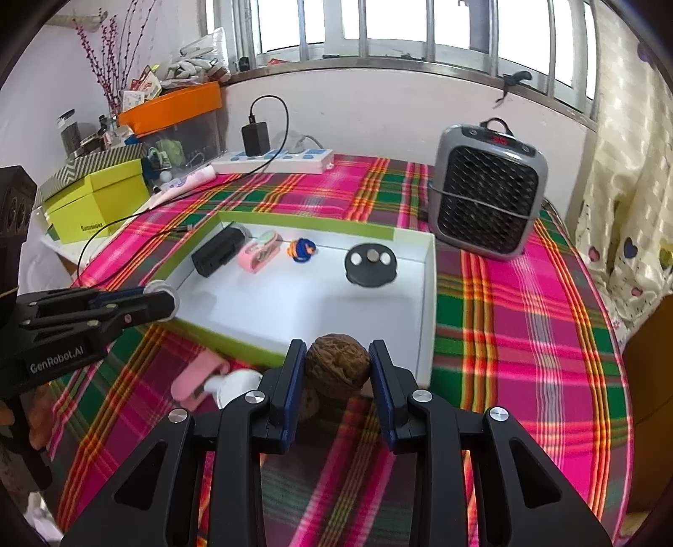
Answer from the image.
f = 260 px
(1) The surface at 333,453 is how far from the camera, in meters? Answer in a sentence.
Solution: The camera is separated from the surface at 333,453 by 0.133 m.
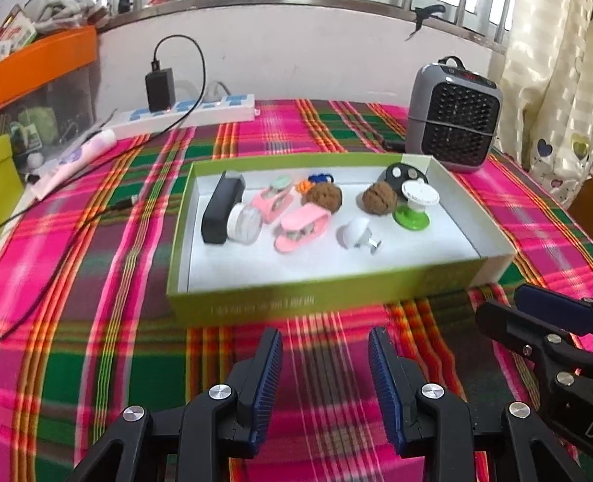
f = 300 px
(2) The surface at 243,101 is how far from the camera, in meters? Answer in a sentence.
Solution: The camera is separated from the surface at 243,101 by 0.421 m.
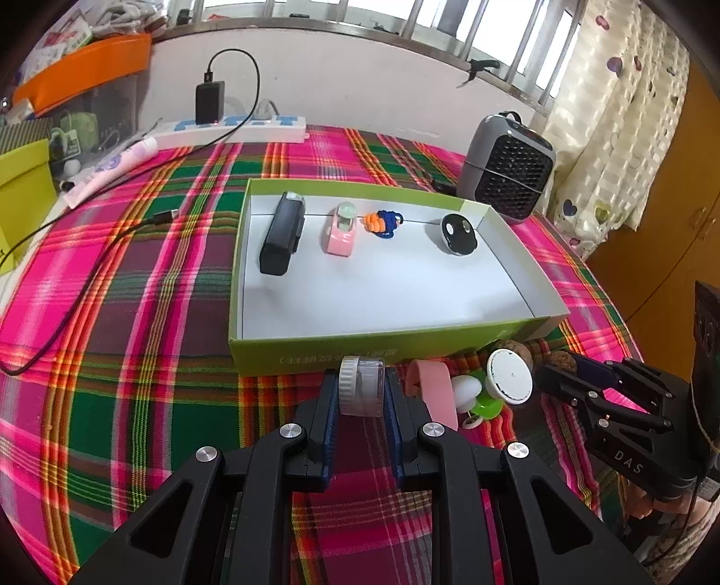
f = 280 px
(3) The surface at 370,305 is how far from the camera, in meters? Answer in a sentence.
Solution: The camera is separated from the surface at 370,305 by 0.180 m.
